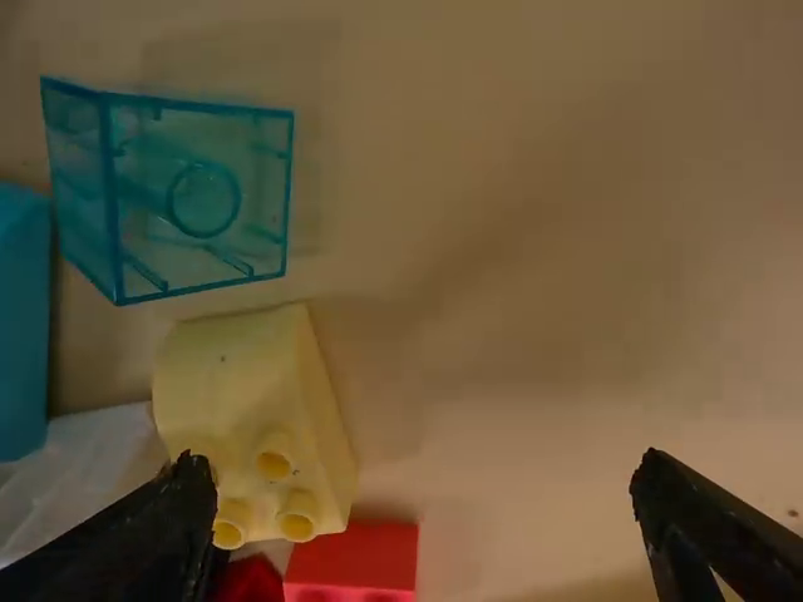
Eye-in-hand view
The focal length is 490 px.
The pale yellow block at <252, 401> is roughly 4 centimeters across.
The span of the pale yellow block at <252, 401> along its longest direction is 6 centimeters.
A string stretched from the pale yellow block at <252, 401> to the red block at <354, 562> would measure 5 centimeters.
